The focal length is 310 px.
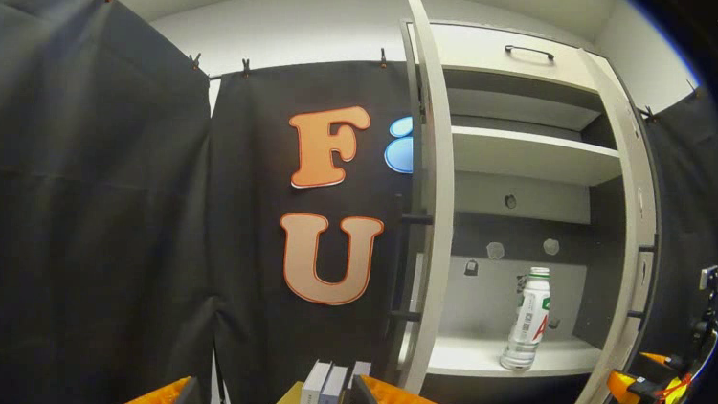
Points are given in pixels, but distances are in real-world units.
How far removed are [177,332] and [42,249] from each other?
0.50 meters

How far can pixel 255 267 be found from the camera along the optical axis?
3.106 feet

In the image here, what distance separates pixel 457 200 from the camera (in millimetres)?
729

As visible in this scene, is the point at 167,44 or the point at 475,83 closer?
the point at 475,83

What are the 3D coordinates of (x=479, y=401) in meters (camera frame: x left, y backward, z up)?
(-0.353, -0.582, -0.539)

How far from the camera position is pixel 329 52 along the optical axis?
109.7 centimetres

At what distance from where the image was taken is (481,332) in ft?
2.13

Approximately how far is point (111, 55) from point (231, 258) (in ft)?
2.62

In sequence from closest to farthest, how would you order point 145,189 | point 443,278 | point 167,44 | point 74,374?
point 443,278 < point 74,374 < point 145,189 < point 167,44

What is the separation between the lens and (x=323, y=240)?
0.91m

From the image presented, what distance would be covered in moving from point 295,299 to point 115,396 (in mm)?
628

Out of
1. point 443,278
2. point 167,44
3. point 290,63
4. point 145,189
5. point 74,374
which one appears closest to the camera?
point 443,278

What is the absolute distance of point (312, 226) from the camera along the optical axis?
0.92 m

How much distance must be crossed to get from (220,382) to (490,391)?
88.9 centimetres

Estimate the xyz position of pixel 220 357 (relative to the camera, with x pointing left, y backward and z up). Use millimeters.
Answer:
(443, -829, -598)

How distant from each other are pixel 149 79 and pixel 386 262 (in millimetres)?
917

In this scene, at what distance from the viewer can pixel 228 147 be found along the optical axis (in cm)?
98.4

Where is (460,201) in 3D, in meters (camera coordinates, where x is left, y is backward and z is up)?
(-0.253, -0.727, 0.007)

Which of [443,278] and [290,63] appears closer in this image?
[443,278]

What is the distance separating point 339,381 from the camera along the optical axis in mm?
476

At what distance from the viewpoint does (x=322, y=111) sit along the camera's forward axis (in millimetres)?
1008

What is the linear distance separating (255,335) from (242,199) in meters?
0.54

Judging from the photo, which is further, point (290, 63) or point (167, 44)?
point (290, 63)
